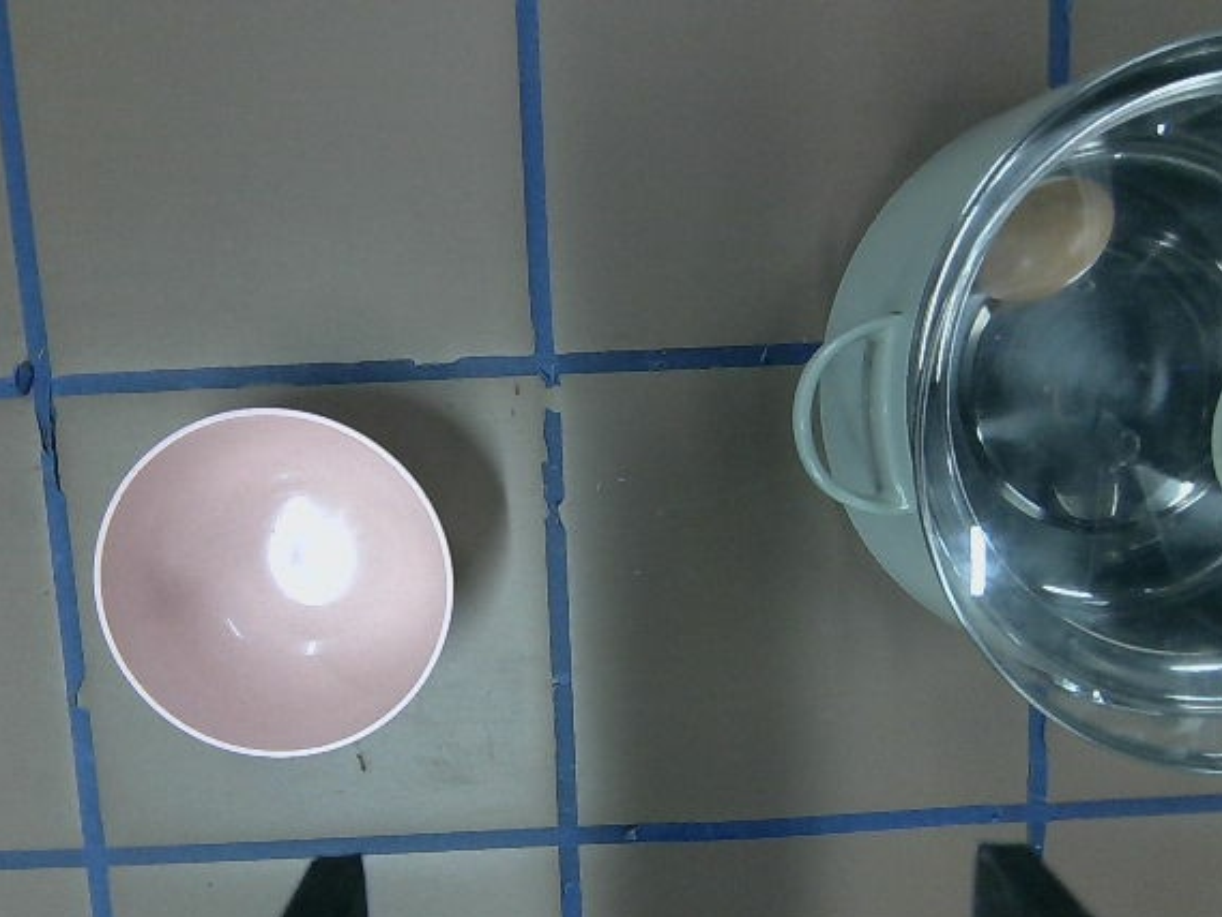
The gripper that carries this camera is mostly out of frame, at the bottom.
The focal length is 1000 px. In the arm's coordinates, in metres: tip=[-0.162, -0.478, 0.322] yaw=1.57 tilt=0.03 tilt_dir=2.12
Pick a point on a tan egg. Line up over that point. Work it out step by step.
Tan egg: pixel (1059, 226)
Where the gripper would land: (600, 571)
Error right in the picture: about 0.180 m
Error up in the picture: about 0.144 m
Picture right, in the arm's axes = (cos(yaw), sin(yaw)) = (cos(1.57), sin(1.57)) = (0.001, 1.000)
Picture up, in the arm's axes = (-sin(yaw), cos(yaw)) = (-1.000, 0.001)
Move = error right * picture right + error up * picture up = 0.180 * (0.001, 1.000) + 0.144 * (-1.000, 0.001) = (-0.144, 0.180) m
Target = tip + move = (-0.162, -0.478) + (-0.144, 0.180) = (-0.306, -0.298) m
Length of the move = sqrt((-0.144)^2 + 0.180^2) = 0.231 m
Already lined up (within 0.02 m)? 0.231 >= 0.02, so no
